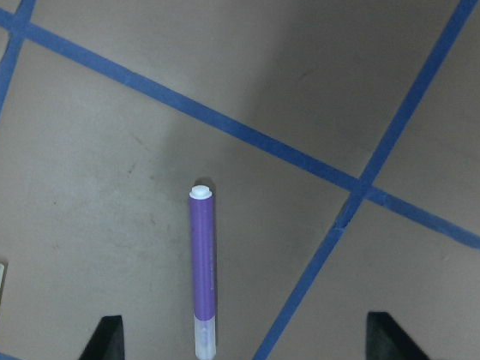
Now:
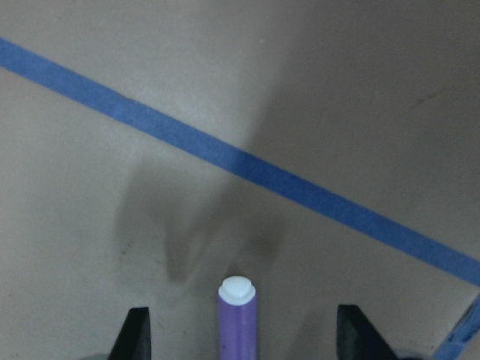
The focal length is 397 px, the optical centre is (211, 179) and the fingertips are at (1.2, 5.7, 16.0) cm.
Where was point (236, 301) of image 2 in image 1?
[199, 197]
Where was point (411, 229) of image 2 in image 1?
[305, 153]
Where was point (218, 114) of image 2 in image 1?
[187, 82]
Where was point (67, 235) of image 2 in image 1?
[94, 160]
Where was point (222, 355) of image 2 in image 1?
[192, 236]
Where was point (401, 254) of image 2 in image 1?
[300, 169]
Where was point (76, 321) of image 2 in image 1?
[98, 220]
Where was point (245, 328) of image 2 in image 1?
[205, 215]
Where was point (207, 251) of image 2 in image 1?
[182, 170]
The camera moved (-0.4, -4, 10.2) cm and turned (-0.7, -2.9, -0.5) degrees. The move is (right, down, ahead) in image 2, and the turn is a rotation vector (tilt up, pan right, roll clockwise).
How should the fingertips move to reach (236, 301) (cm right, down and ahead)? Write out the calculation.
Same point in image 1: (199, 197)
Lens distortion: small
Without the rotation = (199, 197) rotated by (0.7, 2.9, 0.5) degrees = (219, 192)
Parallax in y = 192 − 301 = -109 px
Pixels from centre = 192 − 179 = 13 px
Depth = (focal length × move down − pixels from centre × move ahead) / parallax = (397 × (-4) − 13 × 10.2) / (-109) = (-1588 − 132.6) / (-109) = -1720.6 / (-109) = 15.8 cm
Right of the camera = (x − centre x) × depth / focal length = (236 − 211) × 15.8 / 397 = 1.0 cm
Down from the camera = (y − centre y) × depth / focal length = (301 − 179) × 15.8 / 397 = 4.9 cm
Offset = (right, down, depth) − fingertips = (1.0, 4.9, 15.8) − (1.2, 5.7, 16.0) = (-0.2, -0.8, -0.2) cm
Would the fingertips close on that exact spot? yes
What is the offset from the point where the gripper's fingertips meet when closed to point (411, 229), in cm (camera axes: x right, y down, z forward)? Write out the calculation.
Same point in image 1: (305, 153)
Lens distortion: small
Without the rotation = (305, 153) rotated by (0.7, 2.9, 0.5) degrees = (327, 149)
Parallax in x = 327 − 411 = -84 px
Pixels from centre = 327 − 211 = 116 px
Depth = (focal length × move right − pixels from centre × move ahead) / parallax = (397 × (-0.4) − 116 × 10.2) / (-84) = (-158.8 − 1183.2) / (-84) = -1342 / (-84) = 16.0 cm
Right of the camera = (x − centre x) × depth / focal length = (411 − 211) × 16.0 / 397 = 8.1 cm
Down from the camera = (y − centre y) × depth / focal length = (229 − 179) × 16.0 / 397 = 2.0 cm
Offset = (right, down, depth) − fingertips = (8.1, 2.0, 16.0) − (1.2, 5.7, 16.0) = (6.9, -3.7, 0.0) cm
Would the fingertips close on that exact spot? no
